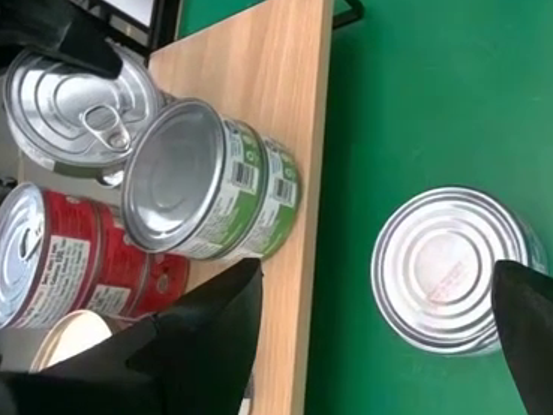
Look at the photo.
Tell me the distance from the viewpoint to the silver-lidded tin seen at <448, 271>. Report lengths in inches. 9.1 in
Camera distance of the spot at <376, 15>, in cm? 34.2 cm
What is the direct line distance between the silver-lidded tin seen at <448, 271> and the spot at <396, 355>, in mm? 68 mm
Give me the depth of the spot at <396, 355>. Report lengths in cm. 26.9 cm
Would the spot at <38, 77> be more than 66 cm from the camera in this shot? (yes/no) no
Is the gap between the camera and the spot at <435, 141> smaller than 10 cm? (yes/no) no
